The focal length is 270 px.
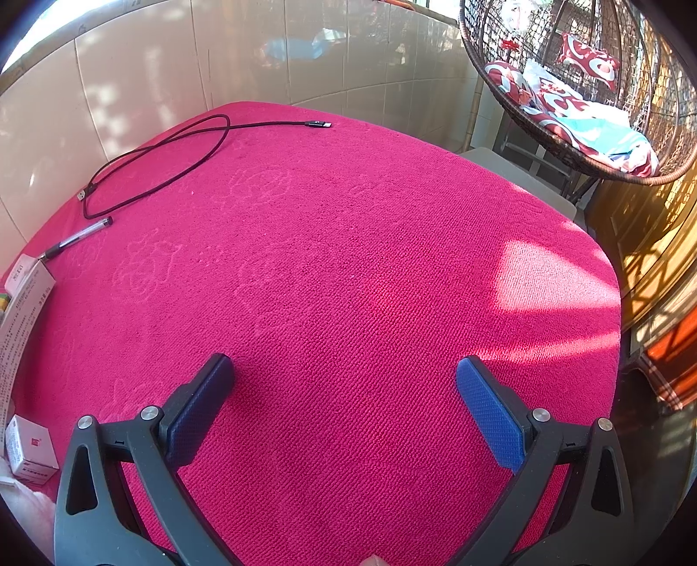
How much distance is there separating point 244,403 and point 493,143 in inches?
81.14

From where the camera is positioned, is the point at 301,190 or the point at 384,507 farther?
the point at 301,190

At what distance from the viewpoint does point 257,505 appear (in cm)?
7.7

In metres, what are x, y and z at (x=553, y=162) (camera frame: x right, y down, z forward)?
(1.365, -0.806, 1.229)

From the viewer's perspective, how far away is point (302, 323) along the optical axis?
127 millimetres

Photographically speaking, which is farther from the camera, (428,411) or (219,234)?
(219,234)

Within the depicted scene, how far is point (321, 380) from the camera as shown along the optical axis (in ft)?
0.36

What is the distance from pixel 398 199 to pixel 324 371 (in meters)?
0.13

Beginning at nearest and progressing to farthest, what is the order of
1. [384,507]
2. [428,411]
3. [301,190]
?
[384,507] < [428,411] < [301,190]

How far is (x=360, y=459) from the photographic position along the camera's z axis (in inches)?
3.58

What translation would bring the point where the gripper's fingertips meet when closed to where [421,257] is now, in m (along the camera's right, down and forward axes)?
(0.043, -0.052, 0.021)

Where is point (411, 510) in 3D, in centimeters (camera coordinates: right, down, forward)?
(2.6, 9.0, 7.6)

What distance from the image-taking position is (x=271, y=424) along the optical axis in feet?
0.33

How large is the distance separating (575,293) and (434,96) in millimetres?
1246

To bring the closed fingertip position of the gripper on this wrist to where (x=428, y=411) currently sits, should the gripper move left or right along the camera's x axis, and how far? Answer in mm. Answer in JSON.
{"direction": "right", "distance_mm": 34}

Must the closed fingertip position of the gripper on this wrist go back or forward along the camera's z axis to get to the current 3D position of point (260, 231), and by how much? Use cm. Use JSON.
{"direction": "forward", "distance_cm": 3.5}

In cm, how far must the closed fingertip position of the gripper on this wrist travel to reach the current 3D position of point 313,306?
3.1

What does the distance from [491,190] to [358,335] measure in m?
0.17

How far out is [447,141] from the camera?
1423 millimetres

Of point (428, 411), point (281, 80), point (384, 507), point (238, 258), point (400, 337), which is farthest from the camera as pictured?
point (281, 80)

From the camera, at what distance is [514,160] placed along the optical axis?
141.1 centimetres

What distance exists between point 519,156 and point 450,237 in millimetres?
1834

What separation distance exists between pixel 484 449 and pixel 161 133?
53.1cm

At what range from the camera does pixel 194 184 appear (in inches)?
8.00

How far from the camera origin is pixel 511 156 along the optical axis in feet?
4.60

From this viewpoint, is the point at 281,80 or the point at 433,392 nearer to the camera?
the point at 433,392

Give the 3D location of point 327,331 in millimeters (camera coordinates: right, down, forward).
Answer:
(-8, 22, 124)
